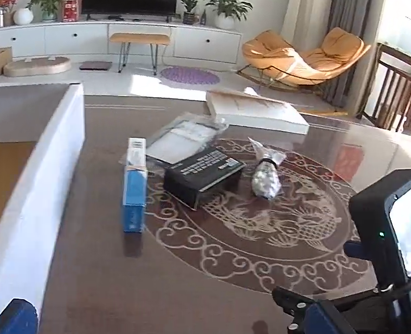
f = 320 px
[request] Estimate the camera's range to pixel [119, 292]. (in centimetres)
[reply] I'd estimate 26.7 centimetres.
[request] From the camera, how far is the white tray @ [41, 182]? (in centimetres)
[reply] About 23.7 centimetres from the camera.
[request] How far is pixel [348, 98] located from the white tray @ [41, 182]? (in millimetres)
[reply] 2803 millimetres or so.
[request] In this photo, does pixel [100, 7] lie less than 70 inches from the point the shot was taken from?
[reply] no
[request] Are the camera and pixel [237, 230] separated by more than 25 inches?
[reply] no
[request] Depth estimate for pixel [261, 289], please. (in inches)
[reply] 11.8 inches from the camera.
